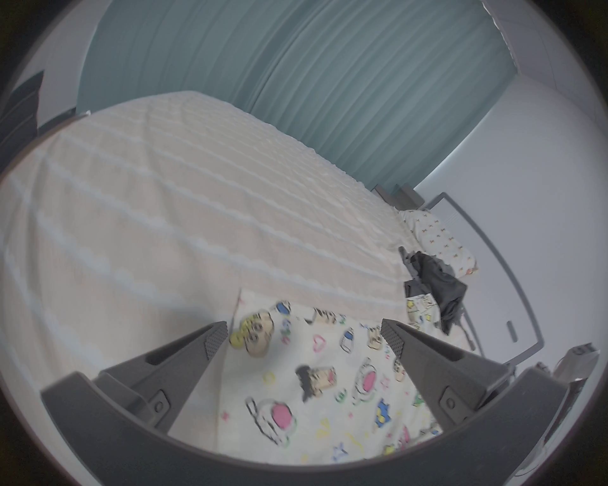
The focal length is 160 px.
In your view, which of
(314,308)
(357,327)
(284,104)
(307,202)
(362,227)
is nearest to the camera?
(314,308)

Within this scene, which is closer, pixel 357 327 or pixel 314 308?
pixel 314 308

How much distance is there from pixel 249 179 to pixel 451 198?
1743 millimetres

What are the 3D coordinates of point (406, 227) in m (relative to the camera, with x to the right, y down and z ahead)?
(0.739, -0.110, 1.056)

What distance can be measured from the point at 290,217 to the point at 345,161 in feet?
3.94

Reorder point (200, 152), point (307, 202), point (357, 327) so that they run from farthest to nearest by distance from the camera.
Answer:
point (307, 202) > point (200, 152) > point (357, 327)

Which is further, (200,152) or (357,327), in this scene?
(200,152)

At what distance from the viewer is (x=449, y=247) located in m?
0.95

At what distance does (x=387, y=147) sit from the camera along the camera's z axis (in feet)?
3.91

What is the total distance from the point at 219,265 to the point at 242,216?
0.321 ft

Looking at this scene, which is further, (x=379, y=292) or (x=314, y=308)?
(x=379, y=292)

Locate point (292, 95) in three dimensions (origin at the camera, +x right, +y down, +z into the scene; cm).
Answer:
(-7.1, -97.0, 84.7)

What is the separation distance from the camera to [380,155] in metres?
1.25

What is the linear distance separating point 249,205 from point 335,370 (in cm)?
28.2

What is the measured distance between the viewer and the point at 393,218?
3.306ft

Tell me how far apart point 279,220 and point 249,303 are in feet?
0.56

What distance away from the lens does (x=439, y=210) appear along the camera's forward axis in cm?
123.4

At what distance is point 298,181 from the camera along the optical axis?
0.46 metres

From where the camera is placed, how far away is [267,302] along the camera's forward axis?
0.585ft

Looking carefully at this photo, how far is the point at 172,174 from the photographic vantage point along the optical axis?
214 mm

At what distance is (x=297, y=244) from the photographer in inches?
11.24

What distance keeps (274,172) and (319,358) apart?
1.376 feet

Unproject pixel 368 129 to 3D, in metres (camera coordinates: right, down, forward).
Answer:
(0.511, -0.885, 1.065)
